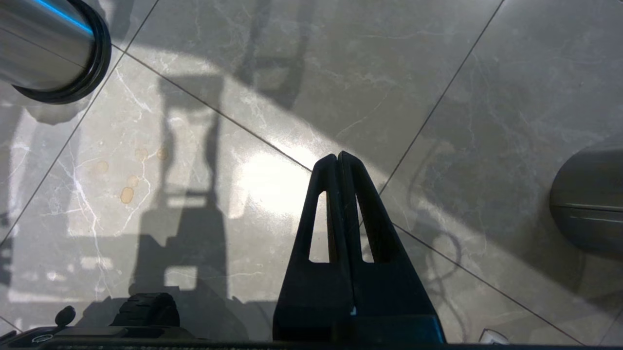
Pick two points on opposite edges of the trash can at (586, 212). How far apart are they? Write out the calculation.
True size ≈ 18.8 cm
Endpoints: (586, 148), (586, 250)
Apparent size = 250 - 148 = 102 px
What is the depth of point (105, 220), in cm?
63.1
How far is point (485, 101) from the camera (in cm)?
60.0
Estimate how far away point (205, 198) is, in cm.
62.2
